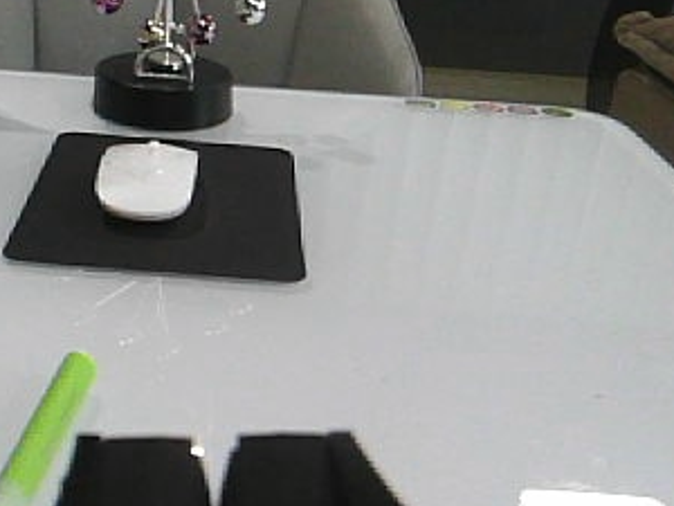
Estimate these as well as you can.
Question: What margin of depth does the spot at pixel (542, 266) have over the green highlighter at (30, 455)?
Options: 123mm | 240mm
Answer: 240mm

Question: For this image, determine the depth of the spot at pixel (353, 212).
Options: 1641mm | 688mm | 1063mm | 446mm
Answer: 688mm

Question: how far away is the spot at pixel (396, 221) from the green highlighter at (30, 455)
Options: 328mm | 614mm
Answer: 328mm

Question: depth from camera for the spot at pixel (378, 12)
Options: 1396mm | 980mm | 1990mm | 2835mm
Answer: 980mm

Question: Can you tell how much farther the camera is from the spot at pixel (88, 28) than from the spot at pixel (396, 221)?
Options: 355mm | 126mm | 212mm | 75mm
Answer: 355mm

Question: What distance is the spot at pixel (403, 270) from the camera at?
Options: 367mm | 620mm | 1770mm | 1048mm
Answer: 620mm

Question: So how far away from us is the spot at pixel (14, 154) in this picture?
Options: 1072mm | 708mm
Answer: 708mm

